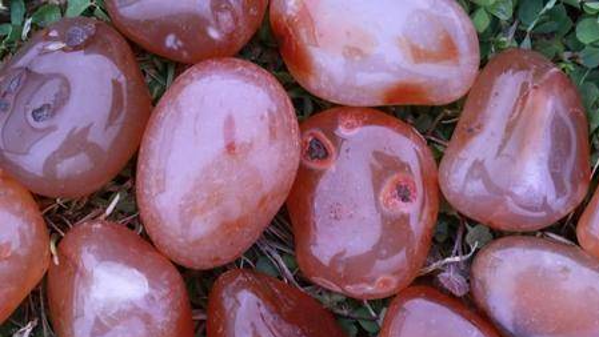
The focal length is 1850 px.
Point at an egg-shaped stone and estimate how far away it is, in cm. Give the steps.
Pixel: (216, 163)
Endpoints: (184, 264), (246, 61)
Size in pixels = √((246 - 184)² + (264 - 61)²) = 212 px
Physical size ≈ 5.4 cm
Distance = focal length · physical size / size in pixels = 1850 · 5.4 / 212 = 47.1 cm
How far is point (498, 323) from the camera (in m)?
0.490
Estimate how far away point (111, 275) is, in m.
0.477
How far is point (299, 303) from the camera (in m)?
0.494
